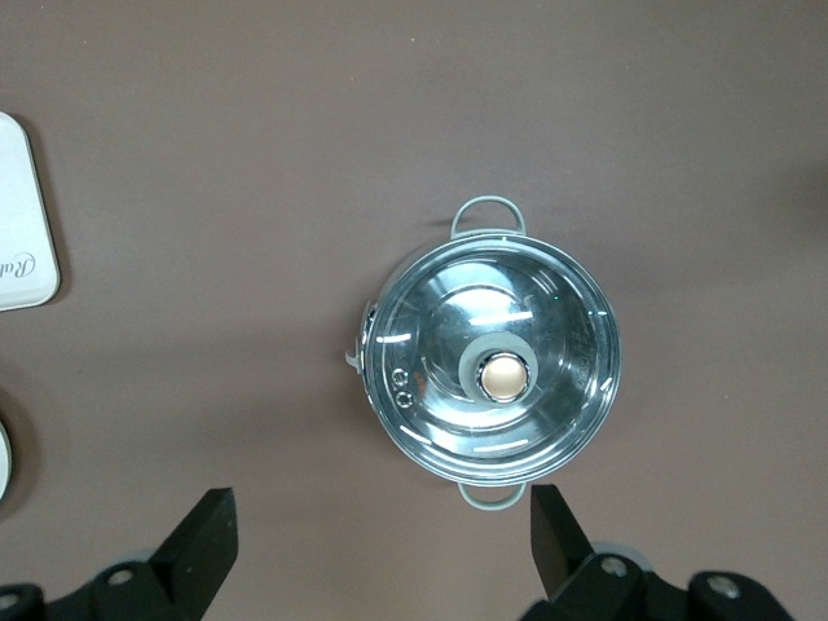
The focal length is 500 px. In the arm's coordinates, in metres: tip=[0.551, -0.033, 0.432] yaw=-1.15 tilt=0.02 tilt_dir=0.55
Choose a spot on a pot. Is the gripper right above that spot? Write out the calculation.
Pot: at (490, 375)
Spot straight below the gripper: (404, 338)
Error right in the image ≈ 0.073 m
Error up in the image ≈ -0.016 m
Image right, in the arm's axes = (cos(yaw), sin(yaw)) = (cos(-1.15), sin(-1.15)) = (0.408, -0.913)
Image up, in the arm's axes = (-sin(yaw), cos(yaw)) = (0.913, 0.408)
Move = error right × image right + error up × image up = 0.073 × (0.408, -0.913) + (-0.016) × (0.913, 0.408) = (0.015, -0.073) m
Goal = tip + move = (0.551, -0.033) + (0.015, -0.073) = (0.566, -0.106) m
Length of the move = √(0.015² + (-0.073)²) = 0.075 m
Lined up (within 0.02 m)? 0.075 ≥ 0.02, so no
